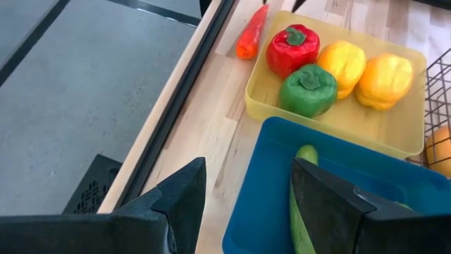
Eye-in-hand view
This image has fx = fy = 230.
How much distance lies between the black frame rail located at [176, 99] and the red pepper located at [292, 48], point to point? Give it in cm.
Measured in 3D, the distance from the black frame rail located at [176, 99] to the red pepper located at [292, 48] is 20.2 centimetres.

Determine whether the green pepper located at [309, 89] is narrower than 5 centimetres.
no

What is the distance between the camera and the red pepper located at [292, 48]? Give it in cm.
From the viewpoint of this photo, the red pepper located at [292, 48] is 35.5 centimetres away.

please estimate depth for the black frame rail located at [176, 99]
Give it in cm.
The black frame rail located at [176, 99] lies at roughly 37.6 centimetres from the camera.

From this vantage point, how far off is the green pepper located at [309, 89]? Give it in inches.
The green pepper located at [309, 89] sits 12.8 inches from the camera.

